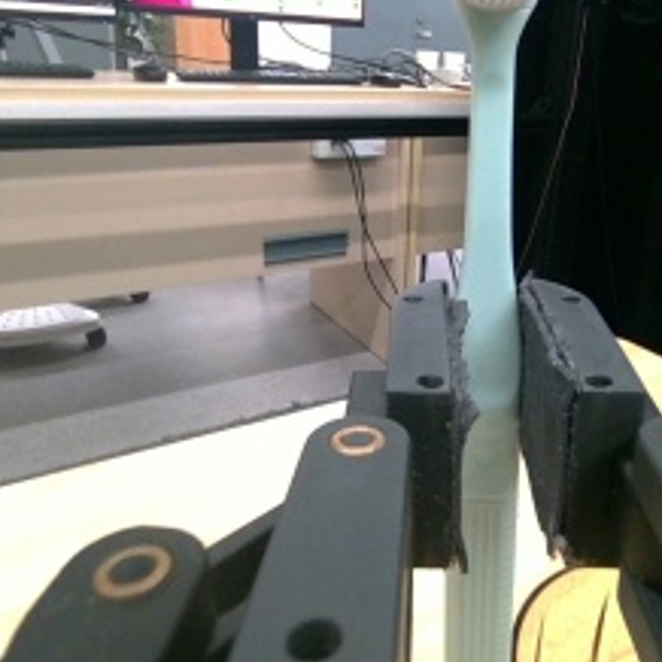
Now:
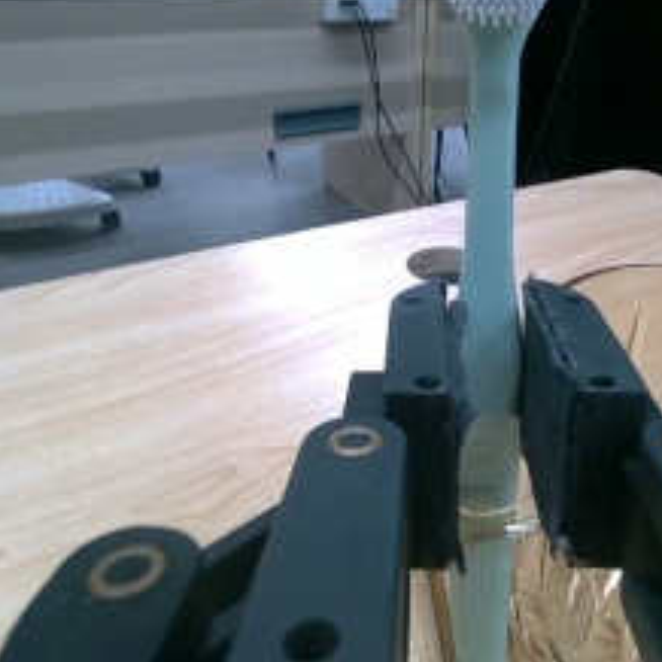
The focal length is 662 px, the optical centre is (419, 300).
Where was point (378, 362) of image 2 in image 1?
hidden
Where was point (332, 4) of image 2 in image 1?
[323, 143]
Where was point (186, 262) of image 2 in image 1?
[181, 451]
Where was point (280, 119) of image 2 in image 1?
[270, 247]
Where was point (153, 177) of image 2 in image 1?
[141, 295]
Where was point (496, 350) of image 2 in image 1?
moved
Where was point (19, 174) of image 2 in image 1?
[10, 301]
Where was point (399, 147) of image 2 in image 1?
[384, 271]
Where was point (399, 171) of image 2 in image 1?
[383, 294]
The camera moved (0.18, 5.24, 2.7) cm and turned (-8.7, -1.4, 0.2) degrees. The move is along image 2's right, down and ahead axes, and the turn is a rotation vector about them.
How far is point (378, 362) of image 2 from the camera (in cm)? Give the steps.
Match in image 1: hidden, so can't triangulate
Estimated depth: about 30.0 cm
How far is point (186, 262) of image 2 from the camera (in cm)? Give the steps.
Match in image 1: (181, 451)
Lens distortion: small
Without the rotation = (181, 451) rotated by (8.7, 1.4, -0.2) degrees = (205, 348)
Disparity in y = 348 - 262 = 86 px
Pixels from centre = 348 - 300 = 48 px
Depth = (focal length * move down - pixels from centre * move ahead) / disparity = (662 * 5.24 - 48 * 2.7) / 86 = (3468.88 - 129.6) / 86 = 3339.28 / 86 = 38.8 cm
